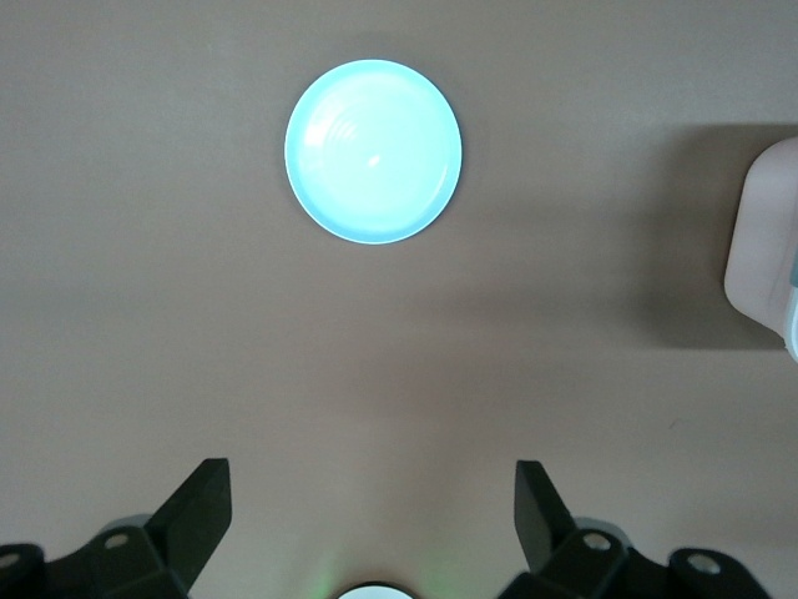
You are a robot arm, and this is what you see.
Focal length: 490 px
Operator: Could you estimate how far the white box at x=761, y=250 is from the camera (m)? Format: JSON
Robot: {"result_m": 0.482}
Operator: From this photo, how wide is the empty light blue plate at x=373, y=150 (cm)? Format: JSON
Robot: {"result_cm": 18.8}
